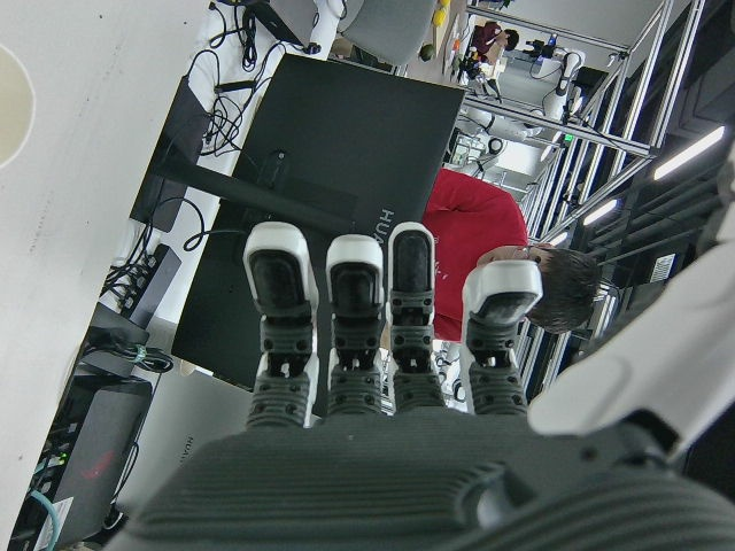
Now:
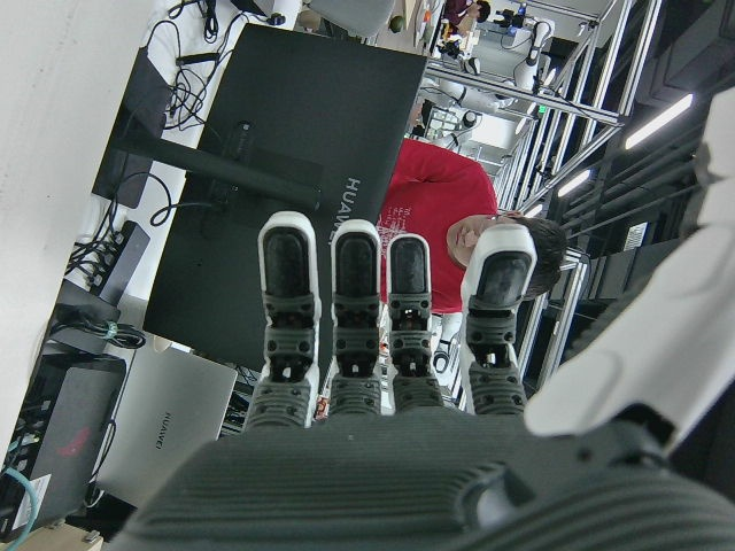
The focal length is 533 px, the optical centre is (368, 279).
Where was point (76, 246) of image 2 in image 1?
[111, 269]
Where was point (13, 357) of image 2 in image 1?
[44, 380]
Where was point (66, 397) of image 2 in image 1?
[92, 420]
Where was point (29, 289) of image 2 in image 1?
[64, 313]
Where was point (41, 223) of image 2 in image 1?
[80, 248]
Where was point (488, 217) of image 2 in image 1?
[519, 248]
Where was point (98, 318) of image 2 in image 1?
[127, 341]
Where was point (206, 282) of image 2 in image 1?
[235, 309]
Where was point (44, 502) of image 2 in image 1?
[65, 524]
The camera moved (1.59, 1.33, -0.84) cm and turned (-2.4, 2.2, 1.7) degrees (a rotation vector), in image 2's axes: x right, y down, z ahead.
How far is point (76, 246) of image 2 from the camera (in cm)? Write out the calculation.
Same point in image 1: (111, 269)
Lens distortion: small
Corrected for the turn = (111, 269) rotated by (2.4, -2.2, -1.7) degrees = (84, 254)
Disparity in x = 84 − 76 = 8 px, too small to triangulate
Depth ≈ 78.9 cm
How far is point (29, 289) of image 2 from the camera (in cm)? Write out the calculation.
Same point in image 1: (64, 313)
Lens distortion: small
Corrected for the turn = (64, 313) rotated by (2.4, -2.2, -1.7) degrees = (38, 301)
Disparity in y = 301 − 289 = 12 px
Pixels from centre = 301 − 279 = 22 px
Depth = (focal length × move down − pixels from centre × move ahead) / disparity = (533 × 1.33 − 22 × (-0.84)) / 12 = (708.89 − (-18.48)) / 12 = 727.37 / 12 = 60.6 cm
